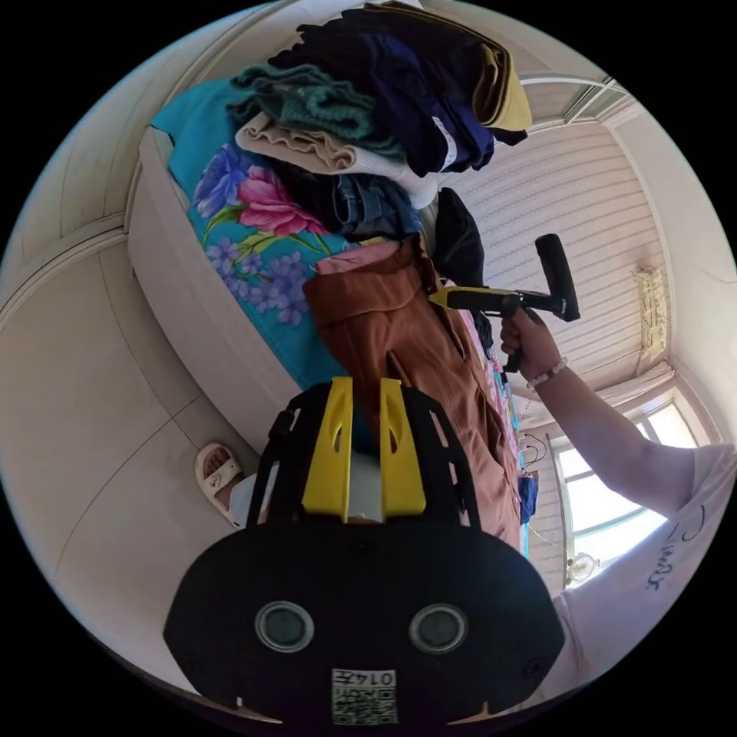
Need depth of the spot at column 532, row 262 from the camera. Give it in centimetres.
154.9 cm.
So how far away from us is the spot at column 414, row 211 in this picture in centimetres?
31.5 cm.
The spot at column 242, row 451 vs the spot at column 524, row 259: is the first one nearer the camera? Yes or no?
Yes.
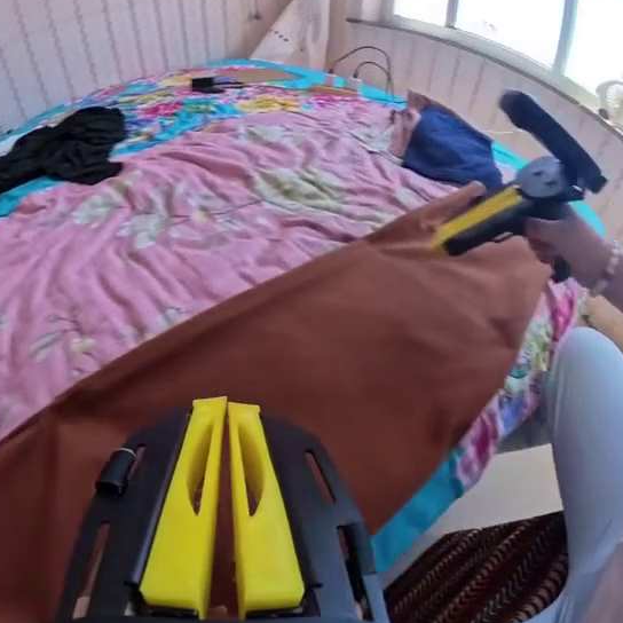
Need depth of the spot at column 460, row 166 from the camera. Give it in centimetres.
73.5 cm.
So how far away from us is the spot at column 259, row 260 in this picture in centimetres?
45.3 cm.
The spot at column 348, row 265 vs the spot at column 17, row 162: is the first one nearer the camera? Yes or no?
Yes.
